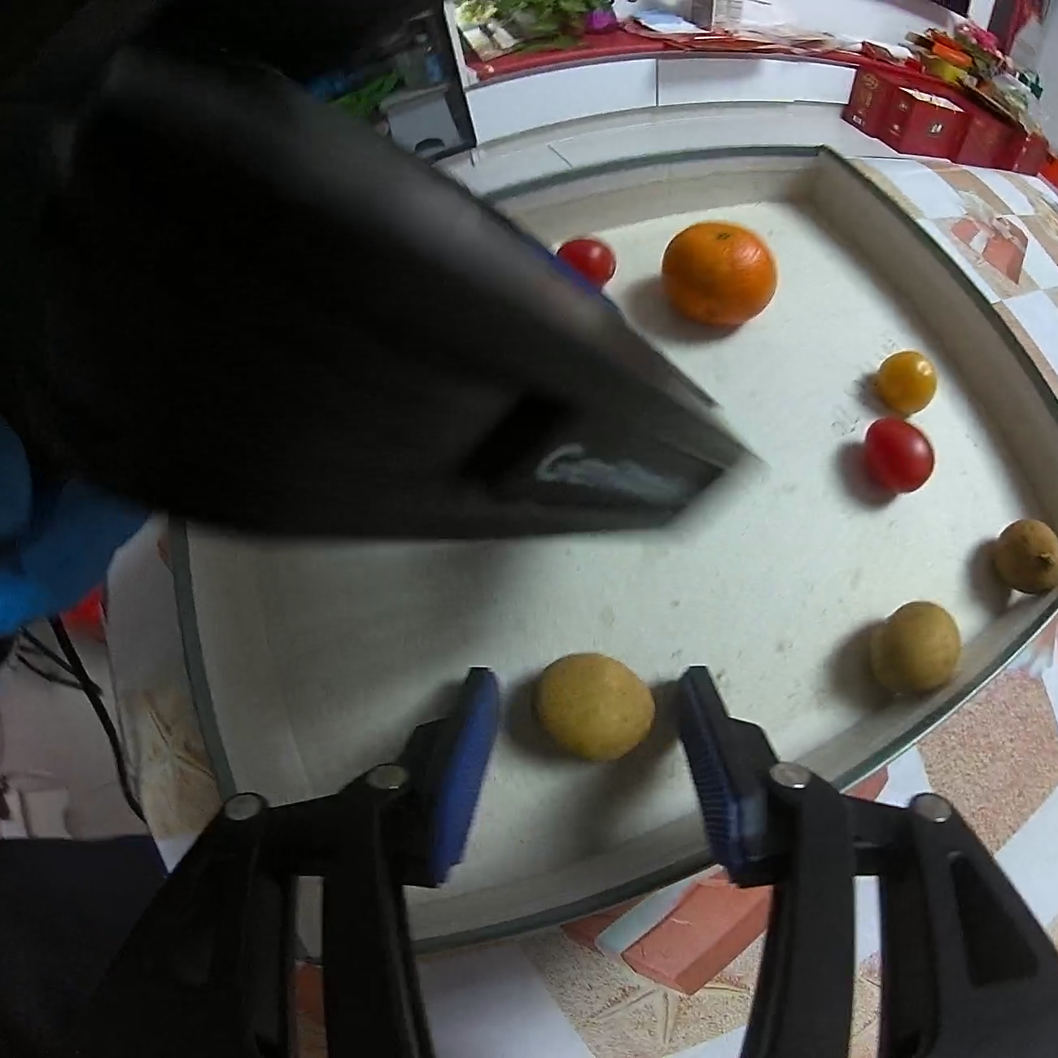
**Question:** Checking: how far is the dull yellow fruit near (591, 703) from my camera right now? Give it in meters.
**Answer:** Maybe 0.109 meters.

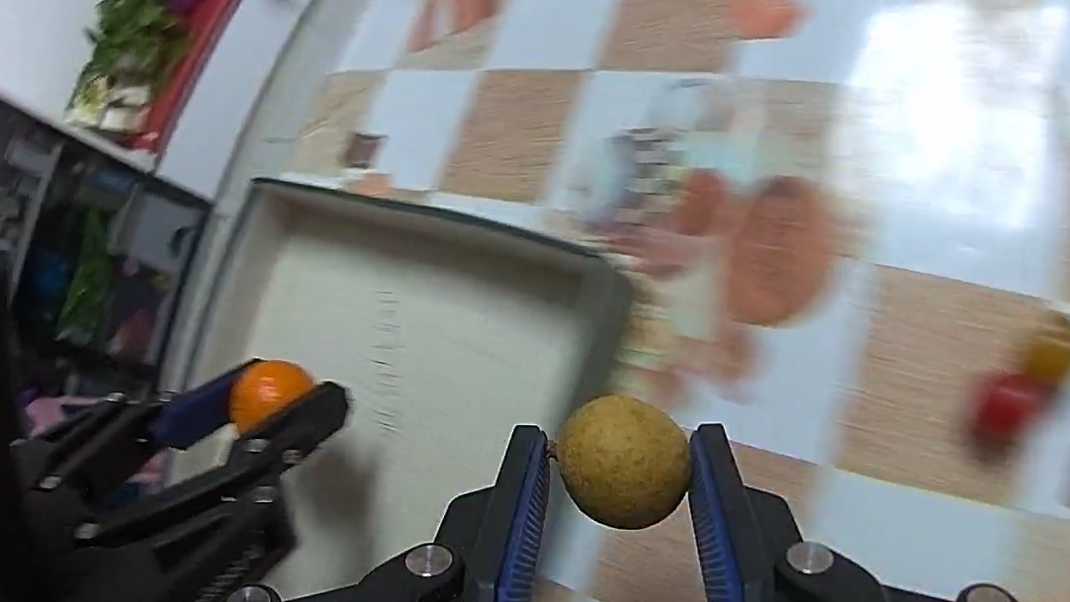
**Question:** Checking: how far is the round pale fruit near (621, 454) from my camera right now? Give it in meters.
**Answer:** Maybe 0.110 meters.

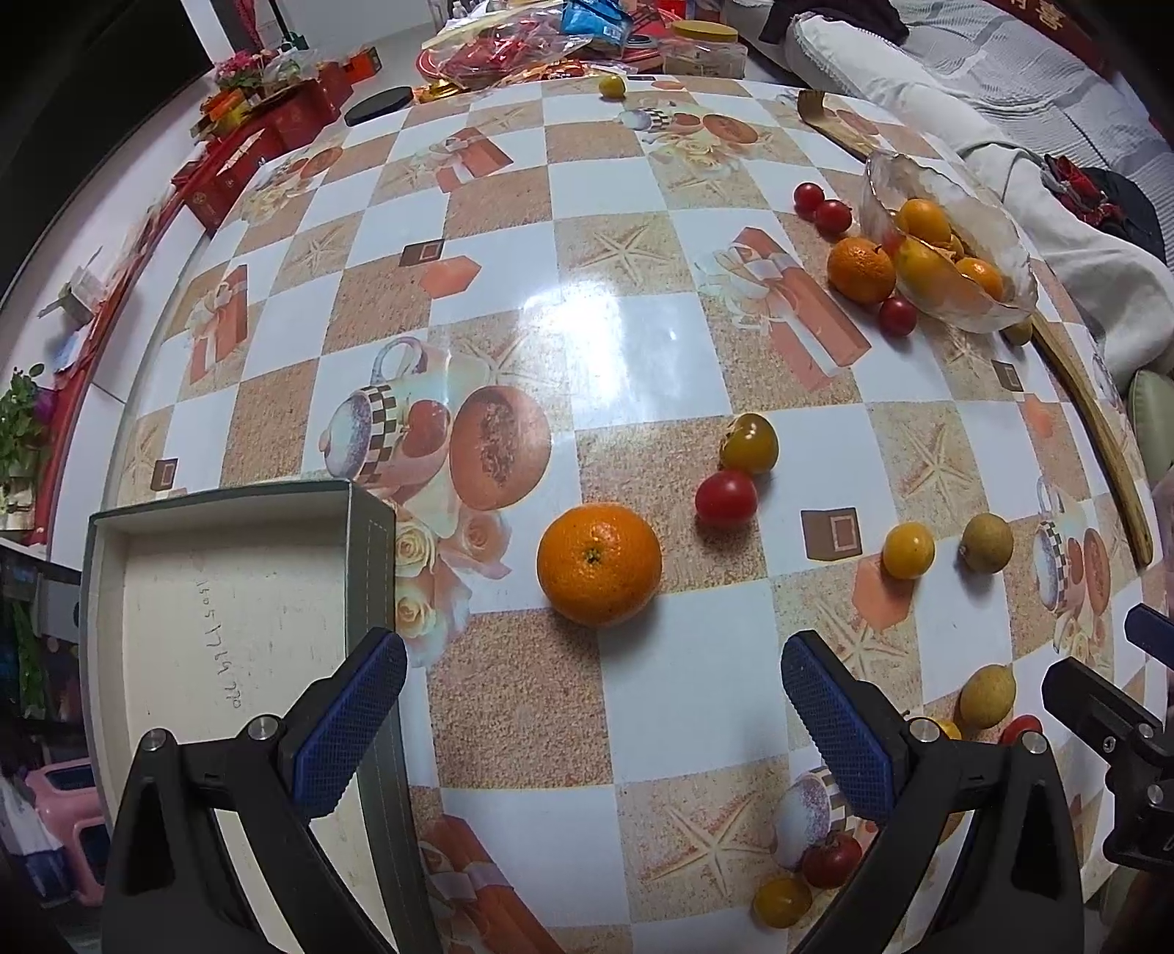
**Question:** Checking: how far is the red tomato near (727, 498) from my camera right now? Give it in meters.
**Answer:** Maybe 0.145 meters.

